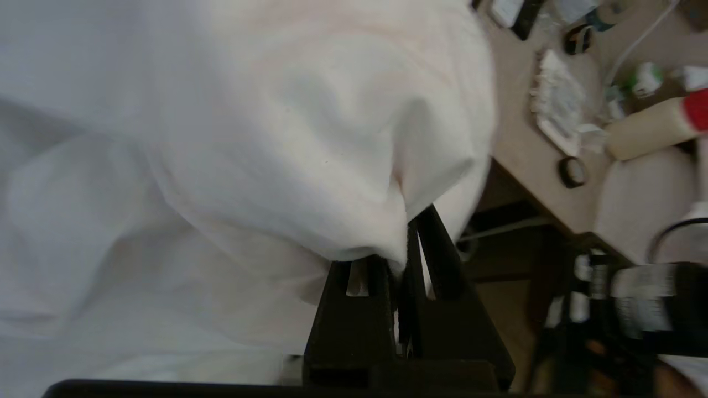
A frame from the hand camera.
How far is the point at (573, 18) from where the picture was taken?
71.3 cm
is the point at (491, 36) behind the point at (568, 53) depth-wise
Nope
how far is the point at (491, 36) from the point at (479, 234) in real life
50.0 cm
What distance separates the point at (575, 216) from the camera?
61.9 cm
